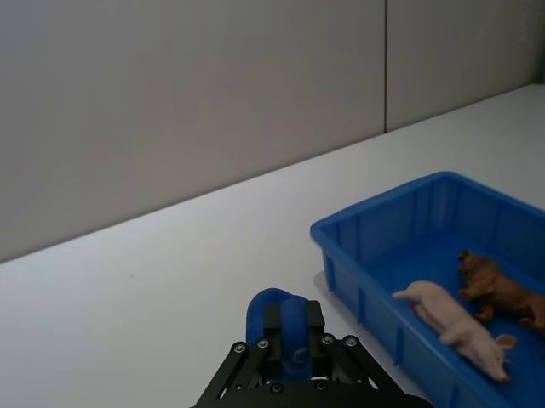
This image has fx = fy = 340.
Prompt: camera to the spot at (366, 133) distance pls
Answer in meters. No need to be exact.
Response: 0.63 meters.

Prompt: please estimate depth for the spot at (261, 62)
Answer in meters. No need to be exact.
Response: 0.48 meters.

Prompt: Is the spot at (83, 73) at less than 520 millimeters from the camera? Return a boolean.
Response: True

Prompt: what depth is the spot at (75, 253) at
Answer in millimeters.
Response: 429 millimeters.

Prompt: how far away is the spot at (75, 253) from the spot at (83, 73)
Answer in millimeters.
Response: 224 millimeters.

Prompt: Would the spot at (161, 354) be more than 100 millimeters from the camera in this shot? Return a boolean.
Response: True

